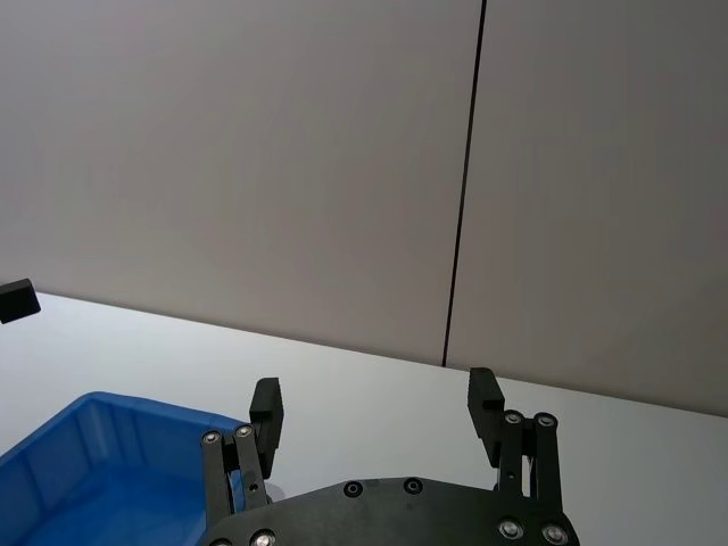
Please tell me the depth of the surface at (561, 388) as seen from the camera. 54.5 cm
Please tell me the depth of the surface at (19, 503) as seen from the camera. 33.7 cm
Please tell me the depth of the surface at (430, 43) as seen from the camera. 44.8 cm
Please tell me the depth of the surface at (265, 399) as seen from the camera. 15.9 cm
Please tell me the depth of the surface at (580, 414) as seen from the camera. 49.7 cm
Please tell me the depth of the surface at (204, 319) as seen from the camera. 66.9 cm
